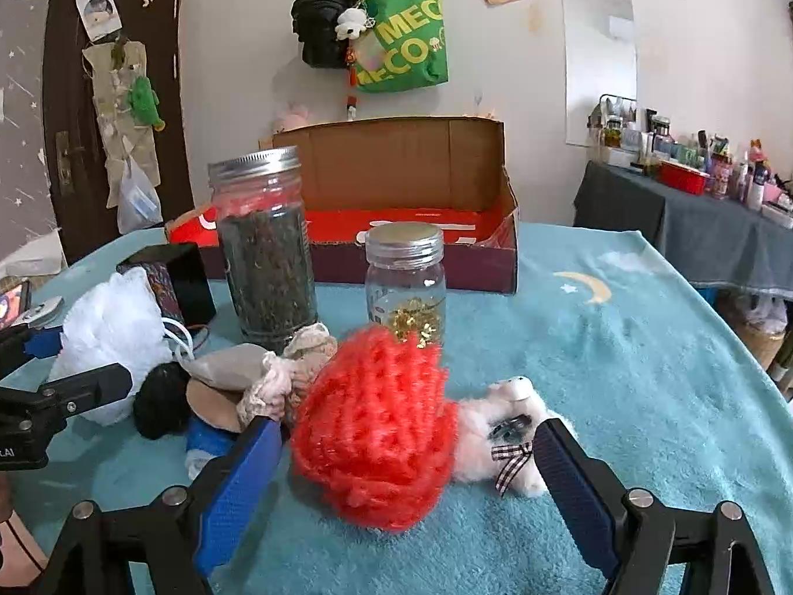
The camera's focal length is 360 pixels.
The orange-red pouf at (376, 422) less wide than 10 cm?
Yes.
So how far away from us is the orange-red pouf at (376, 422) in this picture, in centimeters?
About 10.6 cm.
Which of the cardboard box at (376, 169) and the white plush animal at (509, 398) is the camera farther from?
The cardboard box.
